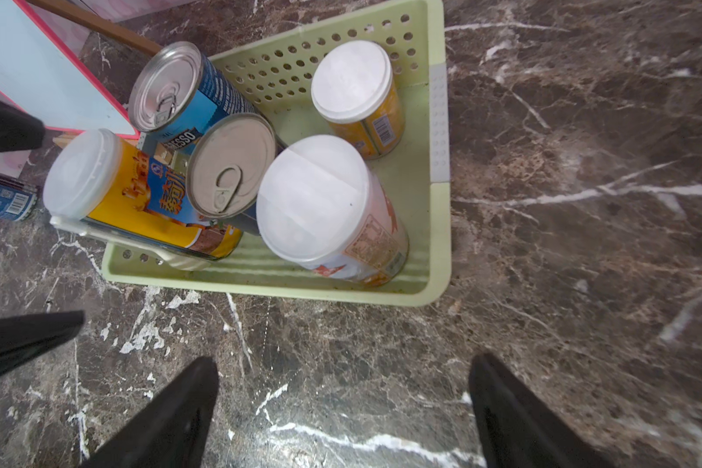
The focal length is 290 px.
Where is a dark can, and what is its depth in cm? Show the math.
Position in the image: (239, 147)
Endpoints: (217, 219), (249, 113)
Span in the image = sqrt((249 - 217)^2 + (219 - 113)^2) = 111 px
Physical span ≈ 7.1 cm
Distance from the camera = focal length * physical span / span in the image = 290 * 7.1 / 111 = 18.5 cm
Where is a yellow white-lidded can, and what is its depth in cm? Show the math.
Position in the image: (352, 87)
Endpoints: (318, 111), (396, 92)
Span in the image = sqrt((396 - 318)^2 + (111 - 92)^2) = 80 px
Physical span ≈ 6.2 cm
Distance from the camera = focal length * physical span / span in the image = 290 * 6.2 / 80 = 22.5 cm
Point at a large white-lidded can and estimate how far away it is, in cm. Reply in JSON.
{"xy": [329, 224], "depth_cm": 14.5}
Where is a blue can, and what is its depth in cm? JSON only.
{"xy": [183, 96], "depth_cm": 24.8}
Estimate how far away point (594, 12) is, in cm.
25.1
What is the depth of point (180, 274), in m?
0.28
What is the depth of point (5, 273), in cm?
48.0
